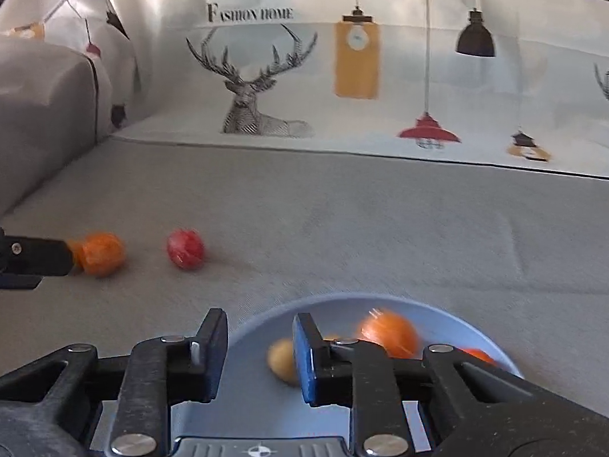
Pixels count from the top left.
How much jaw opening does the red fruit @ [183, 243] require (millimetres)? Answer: 31
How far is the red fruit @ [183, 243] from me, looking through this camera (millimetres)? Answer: 342
